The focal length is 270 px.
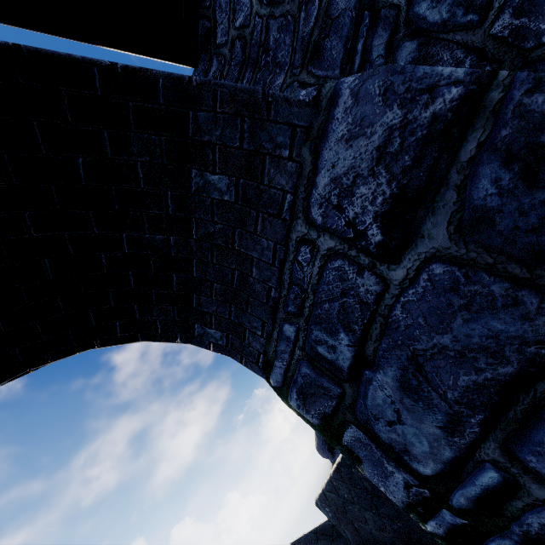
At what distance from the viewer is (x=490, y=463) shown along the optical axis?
1.32 m

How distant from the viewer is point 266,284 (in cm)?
196

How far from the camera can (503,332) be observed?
1.11 m

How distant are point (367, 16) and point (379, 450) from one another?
11.4ft

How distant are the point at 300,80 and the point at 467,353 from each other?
304 cm

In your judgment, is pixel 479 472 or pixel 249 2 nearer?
pixel 479 472

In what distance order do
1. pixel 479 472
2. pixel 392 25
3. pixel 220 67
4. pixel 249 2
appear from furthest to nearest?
pixel 220 67 > pixel 249 2 > pixel 392 25 > pixel 479 472

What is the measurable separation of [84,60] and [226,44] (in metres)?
2.72

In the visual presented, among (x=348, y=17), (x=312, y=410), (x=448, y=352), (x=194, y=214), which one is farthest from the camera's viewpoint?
(x=348, y=17)

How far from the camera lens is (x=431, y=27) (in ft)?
7.09

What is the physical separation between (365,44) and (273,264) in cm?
228

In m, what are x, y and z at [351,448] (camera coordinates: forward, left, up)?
(1.93, -0.56, -1.25)

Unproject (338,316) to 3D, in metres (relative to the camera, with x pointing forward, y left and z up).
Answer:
(1.64, -0.40, -0.26)

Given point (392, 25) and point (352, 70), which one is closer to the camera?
point (392, 25)

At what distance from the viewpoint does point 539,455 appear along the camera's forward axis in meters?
1.17

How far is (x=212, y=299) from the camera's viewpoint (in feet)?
7.49

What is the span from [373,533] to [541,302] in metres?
3.22

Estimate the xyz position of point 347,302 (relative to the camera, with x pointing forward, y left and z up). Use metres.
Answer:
(1.57, -0.43, -0.17)

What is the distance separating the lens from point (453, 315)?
3.99 feet

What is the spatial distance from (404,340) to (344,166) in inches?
36.6

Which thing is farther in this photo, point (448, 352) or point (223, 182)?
point (223, 182)

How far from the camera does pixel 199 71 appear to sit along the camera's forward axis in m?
3.83

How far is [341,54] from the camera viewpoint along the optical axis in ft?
8.68
